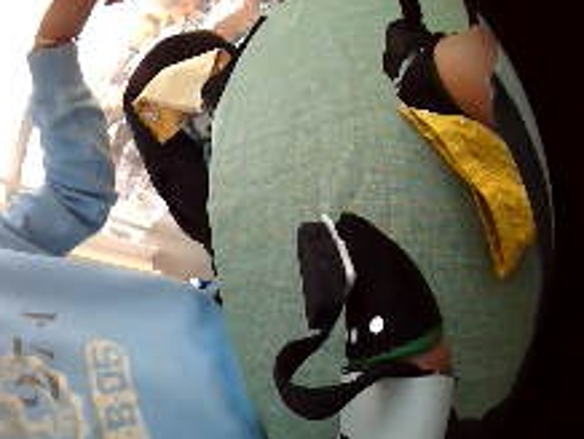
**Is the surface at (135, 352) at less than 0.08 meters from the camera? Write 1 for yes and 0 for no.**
0

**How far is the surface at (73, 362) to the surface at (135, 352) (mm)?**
That's roughly 53 millimeters.

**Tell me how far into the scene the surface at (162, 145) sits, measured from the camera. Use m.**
I'd estimate 0.47 meters.

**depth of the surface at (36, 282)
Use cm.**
That's 9 centimeters.

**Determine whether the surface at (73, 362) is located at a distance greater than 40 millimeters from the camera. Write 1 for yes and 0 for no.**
1

